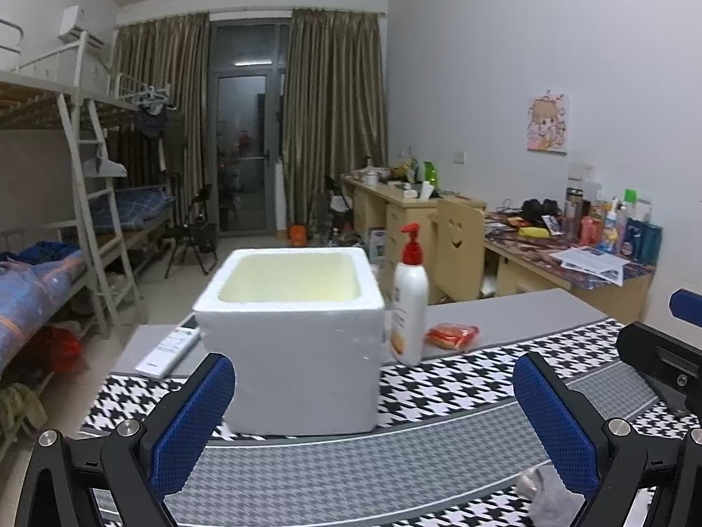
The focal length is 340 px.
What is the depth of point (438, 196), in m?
2.18
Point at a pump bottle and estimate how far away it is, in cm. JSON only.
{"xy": [409, 313], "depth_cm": 44.1}
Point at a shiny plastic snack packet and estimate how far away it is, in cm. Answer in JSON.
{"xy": [452, 335], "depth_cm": 50.8}
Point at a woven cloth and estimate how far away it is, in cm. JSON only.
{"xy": [370, 472], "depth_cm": 28.6}
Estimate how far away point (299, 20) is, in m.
3.13
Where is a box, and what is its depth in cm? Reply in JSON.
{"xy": [290, 335], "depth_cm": 28.5}
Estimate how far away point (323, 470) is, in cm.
28.6
